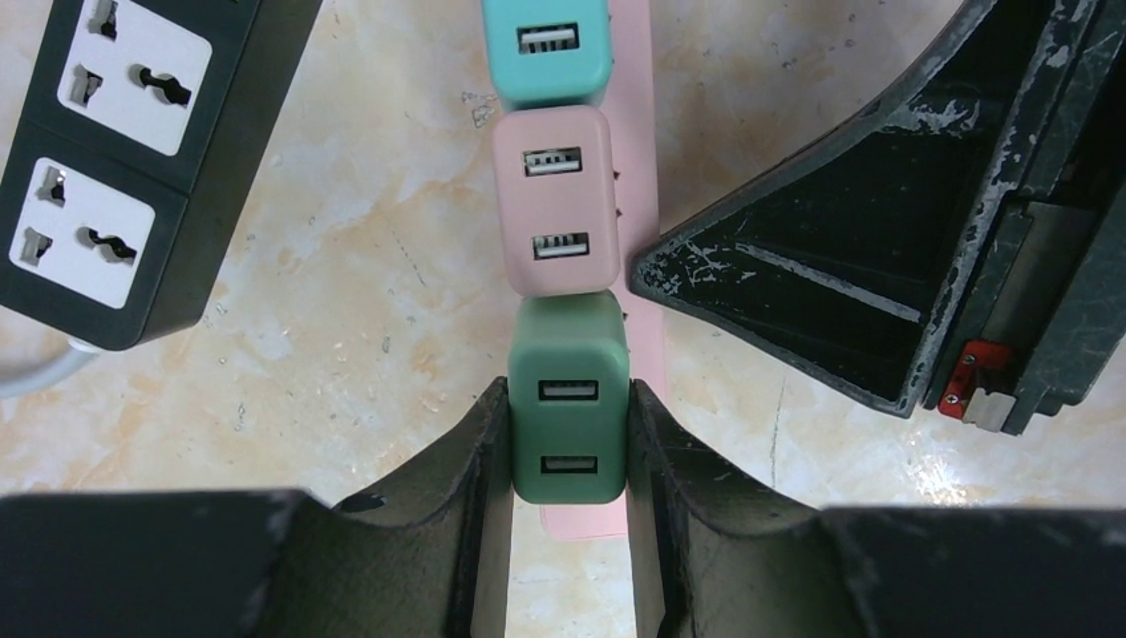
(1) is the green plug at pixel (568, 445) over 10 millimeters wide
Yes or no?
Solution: yes
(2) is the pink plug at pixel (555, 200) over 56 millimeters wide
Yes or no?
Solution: no
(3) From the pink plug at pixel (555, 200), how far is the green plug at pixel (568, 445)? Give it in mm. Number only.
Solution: 52
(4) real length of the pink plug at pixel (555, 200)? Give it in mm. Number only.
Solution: 39
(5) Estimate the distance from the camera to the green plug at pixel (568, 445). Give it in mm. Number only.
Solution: 121
